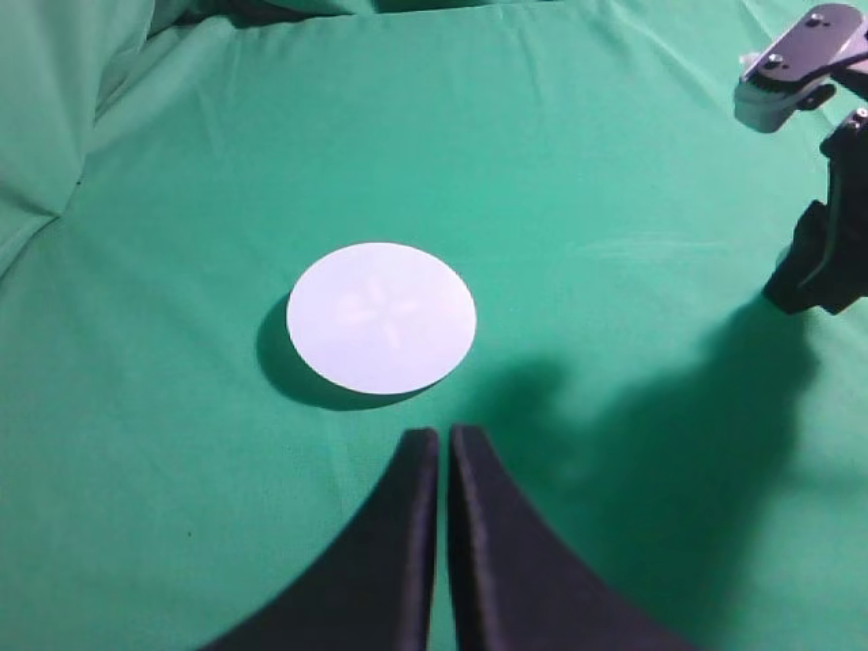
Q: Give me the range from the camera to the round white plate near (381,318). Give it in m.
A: Its depth is about 0.420 metres.
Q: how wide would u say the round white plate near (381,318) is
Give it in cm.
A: Probably around 11.8 centimetres.
